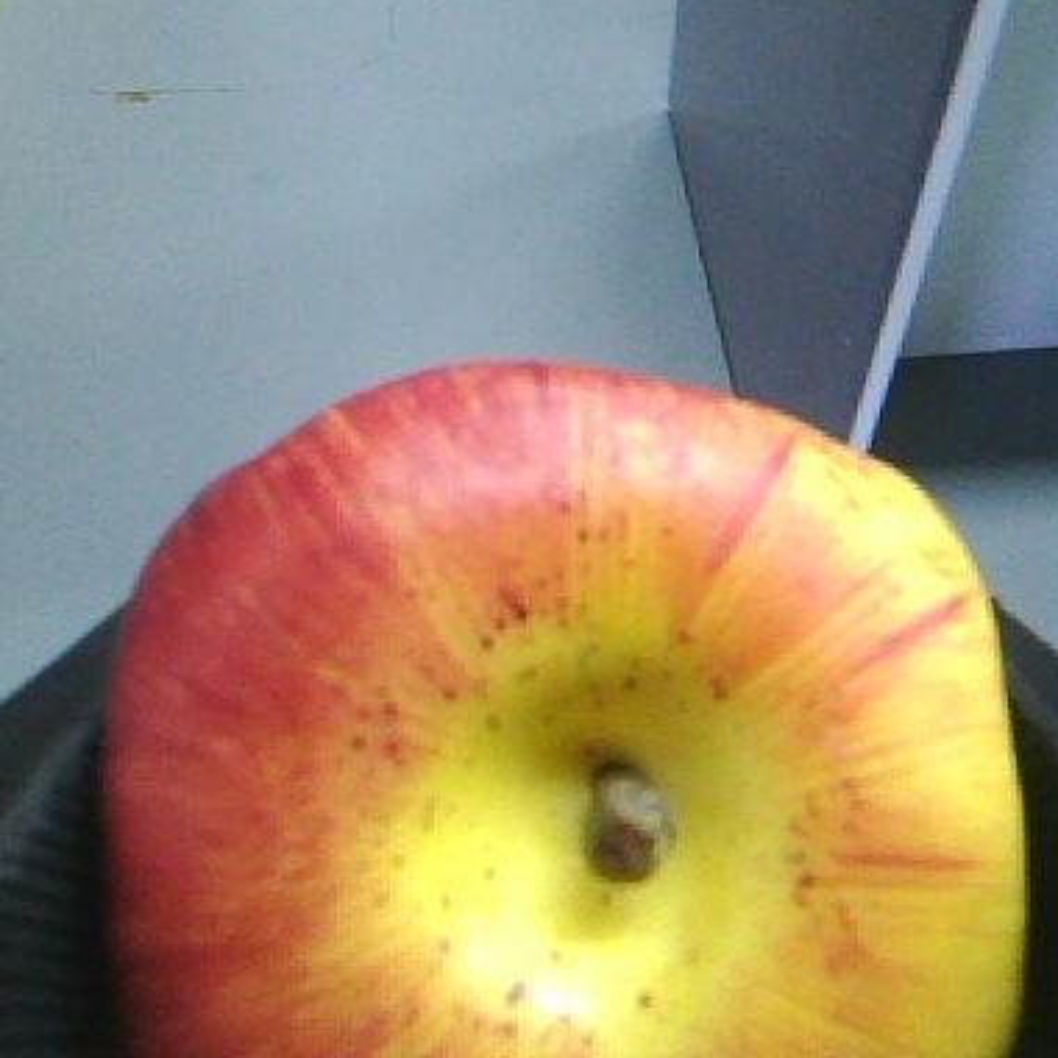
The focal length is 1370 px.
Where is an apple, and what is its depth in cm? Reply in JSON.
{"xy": [558, 703], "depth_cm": 9.7}
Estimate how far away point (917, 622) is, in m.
0.098
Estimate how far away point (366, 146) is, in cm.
182.1
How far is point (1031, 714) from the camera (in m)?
0.100
